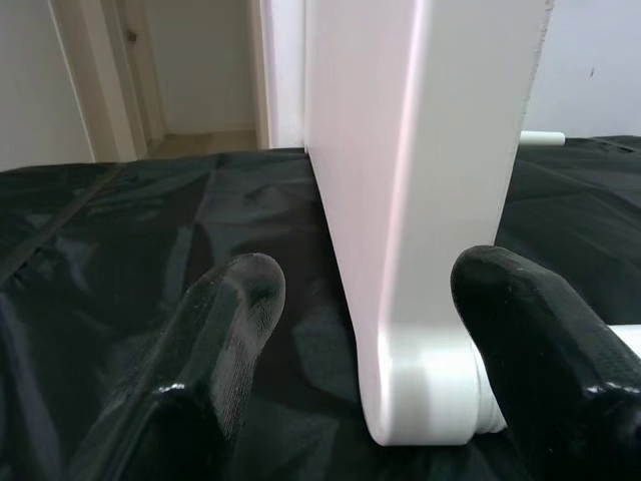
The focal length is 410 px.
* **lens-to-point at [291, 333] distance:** 21.5 cm
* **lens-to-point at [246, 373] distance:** 7.7 cm
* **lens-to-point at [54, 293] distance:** 24.8 cm
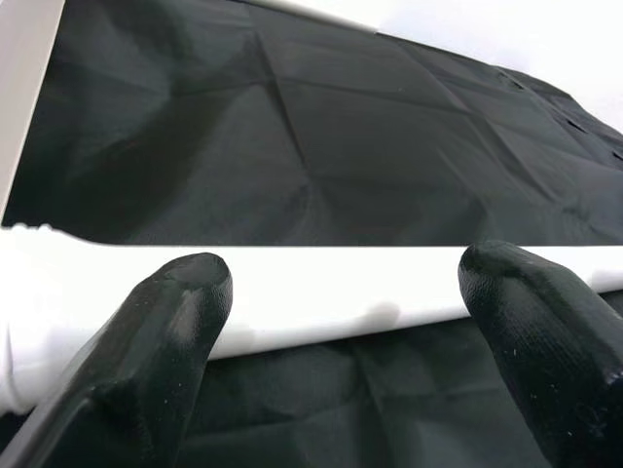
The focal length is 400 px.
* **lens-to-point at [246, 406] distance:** 14.5 cm
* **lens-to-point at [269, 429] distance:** 14.2 cm
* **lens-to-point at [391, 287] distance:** 16.7 cm
